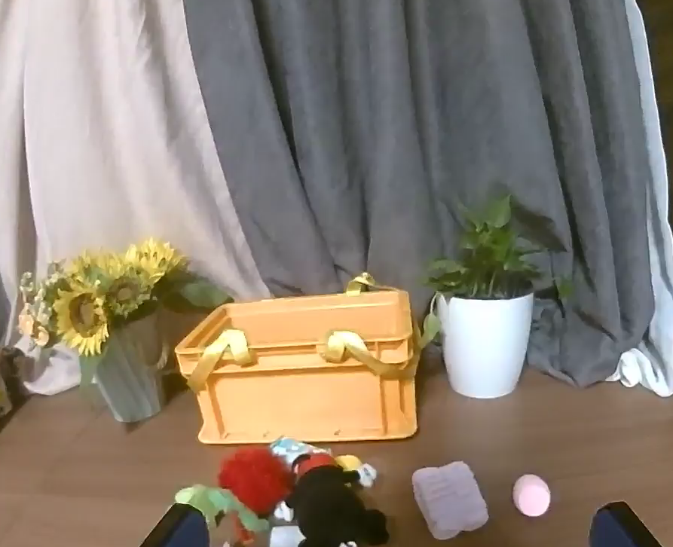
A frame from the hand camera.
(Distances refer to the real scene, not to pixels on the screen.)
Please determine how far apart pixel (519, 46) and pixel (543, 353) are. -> around 482 mm
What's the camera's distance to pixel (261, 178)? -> around 714 mm
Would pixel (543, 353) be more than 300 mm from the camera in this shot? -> yes
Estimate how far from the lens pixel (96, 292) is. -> around 546 mm
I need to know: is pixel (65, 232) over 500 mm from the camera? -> yes
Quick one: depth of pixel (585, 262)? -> around 605 mm
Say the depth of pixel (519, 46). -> around 568 mm
